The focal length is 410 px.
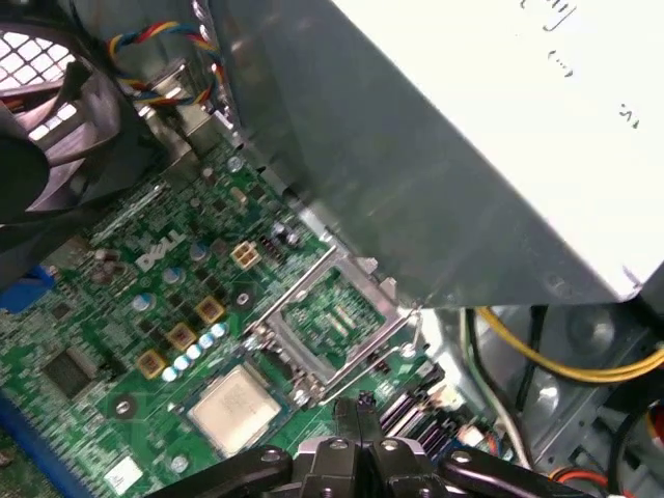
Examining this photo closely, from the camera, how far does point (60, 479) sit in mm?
180

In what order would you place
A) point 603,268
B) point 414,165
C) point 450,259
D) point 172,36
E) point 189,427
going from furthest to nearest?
1. point 189,427
2. point 172,36
3. point 450,259
4. point 414,165
5. point 603,268

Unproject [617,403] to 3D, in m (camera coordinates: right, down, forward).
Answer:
(0.151, 0.079, 0.215)

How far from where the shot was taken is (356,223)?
17.9cm

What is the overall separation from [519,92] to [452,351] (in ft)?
0.553

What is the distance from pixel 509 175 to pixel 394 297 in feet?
0.449

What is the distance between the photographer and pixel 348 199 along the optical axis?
163 millimetres

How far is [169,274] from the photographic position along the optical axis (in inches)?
7.98

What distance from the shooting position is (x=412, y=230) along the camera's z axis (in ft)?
0.437

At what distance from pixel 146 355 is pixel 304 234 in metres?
0.096

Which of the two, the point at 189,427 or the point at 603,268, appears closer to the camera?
the point at 603,268

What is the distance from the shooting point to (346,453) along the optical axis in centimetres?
10.5

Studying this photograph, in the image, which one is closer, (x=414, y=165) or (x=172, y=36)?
(x=414, y=165)

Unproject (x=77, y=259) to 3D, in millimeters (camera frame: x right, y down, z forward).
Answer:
(-126, 3, 200)

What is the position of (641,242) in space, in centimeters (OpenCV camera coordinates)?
(5.9, -0.2, 7.8)

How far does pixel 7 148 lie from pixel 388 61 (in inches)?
3.89

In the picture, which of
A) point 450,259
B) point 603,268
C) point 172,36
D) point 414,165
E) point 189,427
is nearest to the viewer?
point 603,268

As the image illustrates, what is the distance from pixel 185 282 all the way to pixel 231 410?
0.218ft

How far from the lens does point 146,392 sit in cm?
19.6

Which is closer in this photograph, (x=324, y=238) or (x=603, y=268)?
(x=603, y=268)

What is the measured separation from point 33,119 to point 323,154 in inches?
3.47

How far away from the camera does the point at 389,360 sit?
0.211 meters

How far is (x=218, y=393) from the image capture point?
19.4cm
